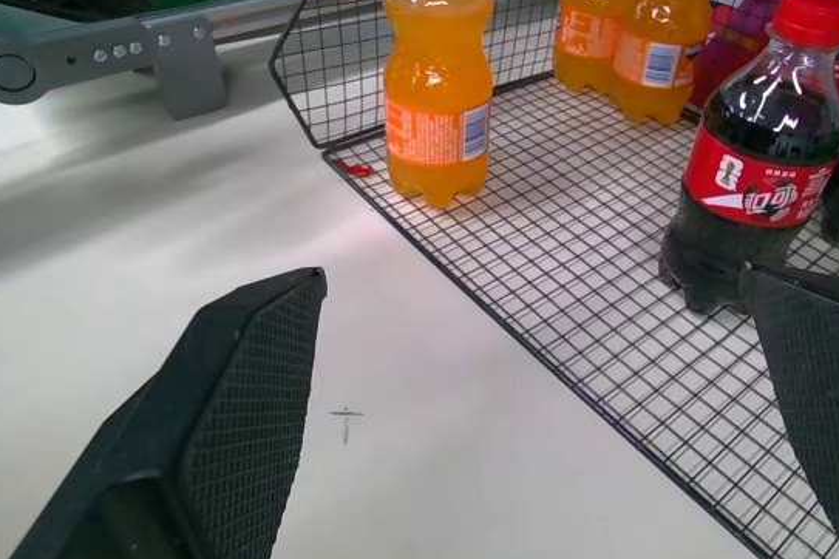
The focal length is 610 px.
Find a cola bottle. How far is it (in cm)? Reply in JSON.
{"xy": [753, 162], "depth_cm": 26.2}
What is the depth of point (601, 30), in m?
0.458
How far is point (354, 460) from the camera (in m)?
0.246
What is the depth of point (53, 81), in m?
0.368
